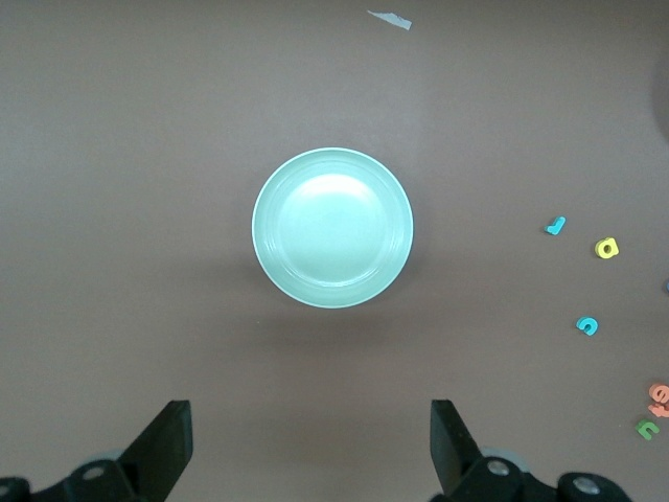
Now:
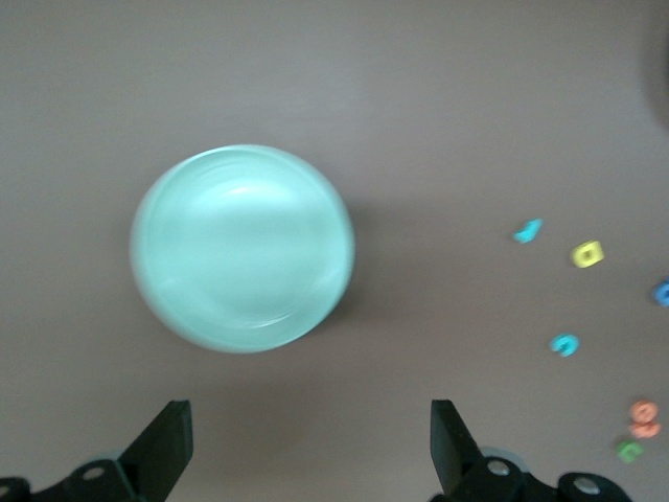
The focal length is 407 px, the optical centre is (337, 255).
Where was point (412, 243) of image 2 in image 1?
[460, 231]
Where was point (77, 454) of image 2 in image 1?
[184, 387]
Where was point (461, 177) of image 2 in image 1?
[501, 180]
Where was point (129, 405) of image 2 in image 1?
[228, 350]
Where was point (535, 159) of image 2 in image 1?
[562, 168]
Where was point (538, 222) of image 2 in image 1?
[566, 218]
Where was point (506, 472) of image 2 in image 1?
on the gripper
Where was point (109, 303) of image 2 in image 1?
[222, 266]
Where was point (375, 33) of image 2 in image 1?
[438, 70]
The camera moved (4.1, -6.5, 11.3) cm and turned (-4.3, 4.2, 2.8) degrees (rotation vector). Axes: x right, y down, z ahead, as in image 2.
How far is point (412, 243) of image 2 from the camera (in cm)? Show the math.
Same point in image 1: (460, 231)
Lens distortion: small
With the camera's turn undone = (460, 231) rotated by (4.3, -4.2, -2.8) degrees = (427, 196)
Shift in y = 196 - 243 = -47 px
Pixels from centre = 196 - 255 = -59 px
Depth = (focal length × move down - pixels from centre × move ahead) / shift = (407 × (-6.5) - (-59) × 11.3) / (-47) = (-2645.5 - (-666.7)) / (-47) = -1978.8 / (-47) = 42.1 cm
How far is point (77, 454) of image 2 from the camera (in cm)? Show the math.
Same point in image 1: (184, 387)
Lens distortion: small
With the camera's turn undone = (184, 387) rotated by (4.3, -4.2, -2.8) degrees = (159, 365)
Shift in y = 365 - 454 = -89 px
Pixels from centre = 365 - 255 = 110 px
Depth = (focal length × move down - pixels from centre × move ahead) / shift = (407 × (-6.5) - 110 × 11.3) / (-89) = (-2645.5 - 1243) / (-89) = -3888.5 / (-89) = 43.7 cm
